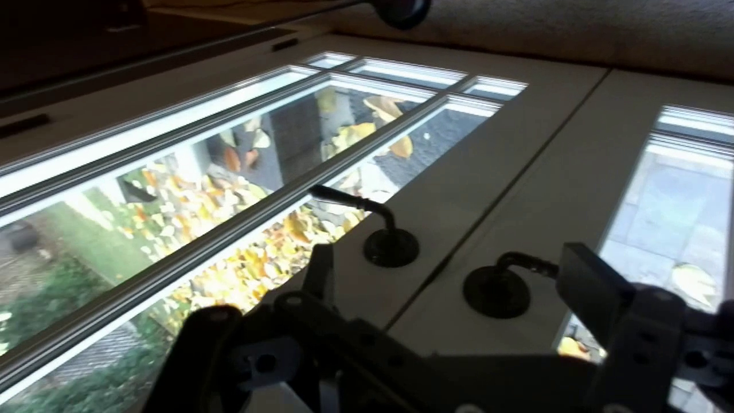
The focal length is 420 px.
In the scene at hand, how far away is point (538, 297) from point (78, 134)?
97.4 centimetres

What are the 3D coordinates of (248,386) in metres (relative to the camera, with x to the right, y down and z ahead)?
(-0.033, 0.048, 0.115)

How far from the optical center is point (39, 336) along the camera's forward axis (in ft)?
1.43

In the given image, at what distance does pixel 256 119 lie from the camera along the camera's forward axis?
1.07 m

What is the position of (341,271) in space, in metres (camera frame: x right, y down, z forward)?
(-0.033, 0.072, 0.489)

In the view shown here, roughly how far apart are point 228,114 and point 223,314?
98.2 centimetres

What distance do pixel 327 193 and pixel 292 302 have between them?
38.5 cm

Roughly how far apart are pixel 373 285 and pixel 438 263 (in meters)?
0.08

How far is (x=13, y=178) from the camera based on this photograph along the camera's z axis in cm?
80.0

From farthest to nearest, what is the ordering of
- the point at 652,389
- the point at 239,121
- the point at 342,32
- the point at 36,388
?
1. the point at 342,32
2. the point at 239,121
3. the point at 36,388
4. the point at 652,389

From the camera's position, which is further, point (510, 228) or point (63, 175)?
point (63, 175)

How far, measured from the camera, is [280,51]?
4.667 ft

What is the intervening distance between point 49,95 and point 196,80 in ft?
1.27

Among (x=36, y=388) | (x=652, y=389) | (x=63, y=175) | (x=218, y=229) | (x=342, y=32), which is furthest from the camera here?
(x=342, y=32)

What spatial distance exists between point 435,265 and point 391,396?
41.0 cm

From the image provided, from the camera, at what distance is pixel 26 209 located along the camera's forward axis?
725mm

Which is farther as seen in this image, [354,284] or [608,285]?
[354,284]

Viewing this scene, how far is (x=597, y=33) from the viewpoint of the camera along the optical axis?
40.66 inches

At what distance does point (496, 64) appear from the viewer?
1125 millimetres

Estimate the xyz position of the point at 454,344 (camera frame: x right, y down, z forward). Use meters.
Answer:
(0.079, 0.127, 0.395)

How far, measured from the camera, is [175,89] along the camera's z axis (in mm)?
1153

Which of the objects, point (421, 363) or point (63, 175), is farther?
point (63, 175)

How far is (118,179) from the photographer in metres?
0.83
